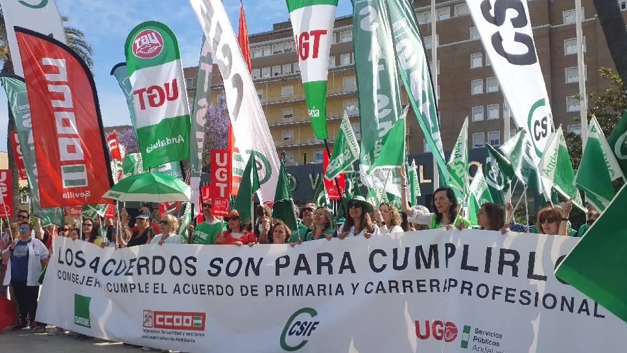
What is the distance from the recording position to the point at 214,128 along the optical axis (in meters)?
51.3

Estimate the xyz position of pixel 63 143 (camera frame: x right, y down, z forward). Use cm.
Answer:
(-363, -48, 934)

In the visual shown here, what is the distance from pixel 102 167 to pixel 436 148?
483cm

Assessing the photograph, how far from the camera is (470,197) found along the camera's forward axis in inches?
348

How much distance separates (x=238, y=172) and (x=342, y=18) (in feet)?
205

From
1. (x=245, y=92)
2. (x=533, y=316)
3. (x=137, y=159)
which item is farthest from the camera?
(x=137, y=159)

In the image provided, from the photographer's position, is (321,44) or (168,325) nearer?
(168,325)

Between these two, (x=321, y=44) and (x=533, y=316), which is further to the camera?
(x=321, y=44)

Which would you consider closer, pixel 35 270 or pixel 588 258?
pixel 588 258

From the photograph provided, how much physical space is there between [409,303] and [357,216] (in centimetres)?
120

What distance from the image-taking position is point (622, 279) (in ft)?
8.82

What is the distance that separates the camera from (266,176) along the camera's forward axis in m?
9.08

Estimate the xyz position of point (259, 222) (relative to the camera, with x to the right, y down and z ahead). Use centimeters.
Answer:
(-76, 64, 900)

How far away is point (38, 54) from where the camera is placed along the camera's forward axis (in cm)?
939

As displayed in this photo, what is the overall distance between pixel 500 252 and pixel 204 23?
17.7ft

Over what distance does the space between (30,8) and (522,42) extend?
360 inches

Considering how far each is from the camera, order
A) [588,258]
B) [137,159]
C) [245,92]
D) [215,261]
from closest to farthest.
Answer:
1. [588,258]
2. [215,261]
3. [245,92]
4. [137,159]

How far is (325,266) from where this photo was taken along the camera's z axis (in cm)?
692

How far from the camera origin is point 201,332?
762 centimetres

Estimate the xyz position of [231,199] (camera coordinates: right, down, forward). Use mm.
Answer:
(-1350, 377, 10556)

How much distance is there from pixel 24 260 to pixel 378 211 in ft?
18.8

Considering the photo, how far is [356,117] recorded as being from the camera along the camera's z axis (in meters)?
69.2

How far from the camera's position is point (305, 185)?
1837 inches
